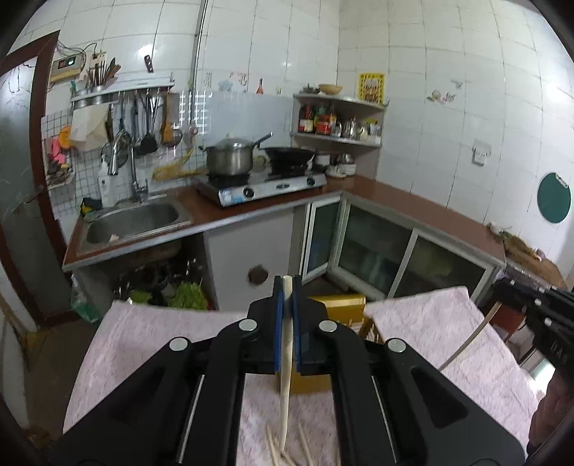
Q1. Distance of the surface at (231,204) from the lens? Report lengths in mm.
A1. The camera is 957 mm from the surface at (231,204).

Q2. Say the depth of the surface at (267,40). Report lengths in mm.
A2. It's 1165 mm away.

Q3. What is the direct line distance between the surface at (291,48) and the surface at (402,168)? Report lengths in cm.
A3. That's roughly 130.8 cm.

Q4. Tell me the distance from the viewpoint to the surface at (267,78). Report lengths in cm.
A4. 132.7 cm from the camera.

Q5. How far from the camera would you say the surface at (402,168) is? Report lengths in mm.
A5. It's about 1567 mm away.

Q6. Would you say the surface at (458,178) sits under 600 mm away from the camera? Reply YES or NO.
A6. NO

